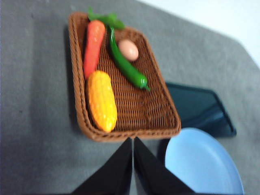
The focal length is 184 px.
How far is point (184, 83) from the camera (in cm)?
56.0
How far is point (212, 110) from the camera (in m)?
0.545
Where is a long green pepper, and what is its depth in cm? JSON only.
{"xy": [125, 64], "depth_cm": 42.1}
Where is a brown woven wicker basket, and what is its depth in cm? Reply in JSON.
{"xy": [162, 106], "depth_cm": 39.0}
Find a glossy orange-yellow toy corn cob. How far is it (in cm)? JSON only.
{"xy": [101, 100], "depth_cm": 29.2}
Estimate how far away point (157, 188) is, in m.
0.068
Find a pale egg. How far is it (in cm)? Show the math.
Pixel: (127, 50)
Opposite edges: (122, 40), (136, 59)
Span in the image = sqrt((136 - 122)^2 + (59 - 40)^2) = 24 px
True span: about 5.8 cm
Distance = focal length * true span / span in the image = 184 * 5.8 / 24 = 44.5 cm
